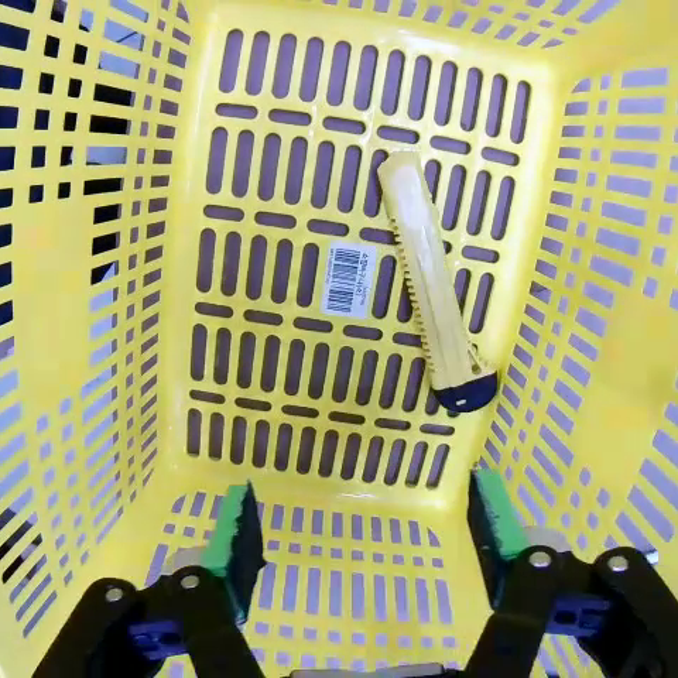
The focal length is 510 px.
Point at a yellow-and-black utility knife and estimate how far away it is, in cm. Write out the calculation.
Location: (431, 281)
Opposite edges: (385, 164), (474, 412)
Size in the image = sqrt((474 - 385)^2 + (412 - 164)^2) = 263 px
Physical size: about 14.2 cm
Distance from the camera = focal length * physical size / size in the image = 510 * 14.2 / 263 = 27.5 cm
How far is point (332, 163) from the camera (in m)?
0.250
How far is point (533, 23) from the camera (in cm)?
18.5
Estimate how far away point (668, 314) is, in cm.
15.4
